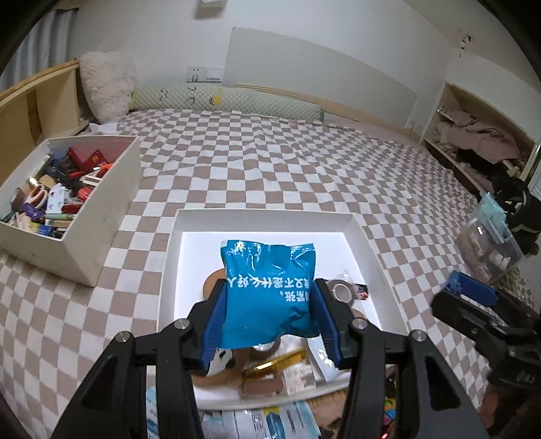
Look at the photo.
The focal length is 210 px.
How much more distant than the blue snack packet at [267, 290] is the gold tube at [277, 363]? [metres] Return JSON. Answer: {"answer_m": 0.089}
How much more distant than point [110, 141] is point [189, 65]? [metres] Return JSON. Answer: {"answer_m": 0.366}
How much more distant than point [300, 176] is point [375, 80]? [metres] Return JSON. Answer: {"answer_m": 0.315}
